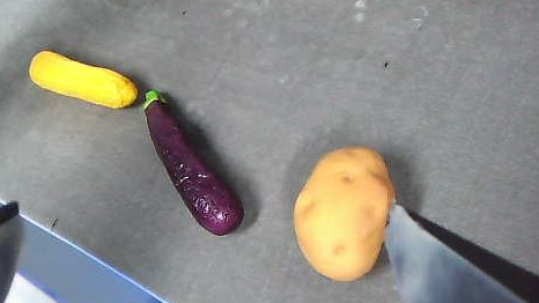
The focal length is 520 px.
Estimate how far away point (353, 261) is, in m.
0.342
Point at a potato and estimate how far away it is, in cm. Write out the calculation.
Location: (345, 212)
Endpoints: (325, 275), (359, 147)
Size in pixels = √((359 − 325)² + (275 − 147)²) = 132 px
True size ≈ 9.2 cm
Distance = focal length × true size ÷ size in pixels = 520 × 9.2 ÷ 132 = 36.2 cm
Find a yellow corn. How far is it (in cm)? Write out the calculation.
Location: (83, 79)
Endpoints: (78, 98), (88, 65)
Size in pixels = √((88 − 78)² + (98 − 65)²) = 34 px
True size ≈ 3.5 cm
Distance = focal length × true size ÷ size in pixels = 520 × 3.5 ÷ 34 = 53.5 cm
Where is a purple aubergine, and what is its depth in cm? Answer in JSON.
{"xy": [192, 169], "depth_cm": 42.2}
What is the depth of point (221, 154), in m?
0.461
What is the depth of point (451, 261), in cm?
10.3
